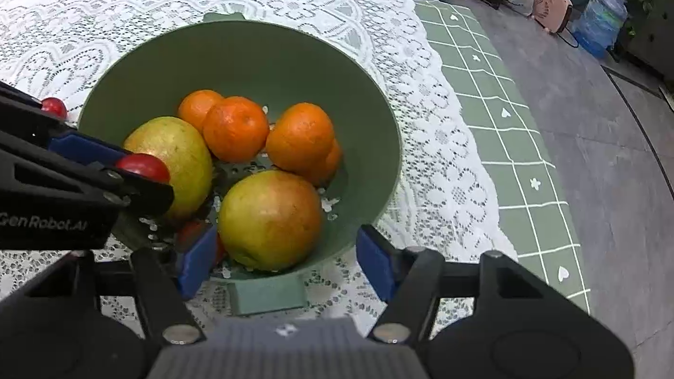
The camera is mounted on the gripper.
I'd like to know the width of the orange at column 236, row 127. (in mm) Roughly is fine.

The orange at column 236, row 127: about 42 millimetres.

What depth does the camera see the green bowl at (mm)? Roughly is fine.

Approximately 278 millimetres.

What is the true 3D distance from the small red fruit at column 148, row 166 to the yellow fruit at column 169, row 138 (mm)? Roughly is fine.

I'd say 44 millimetres.

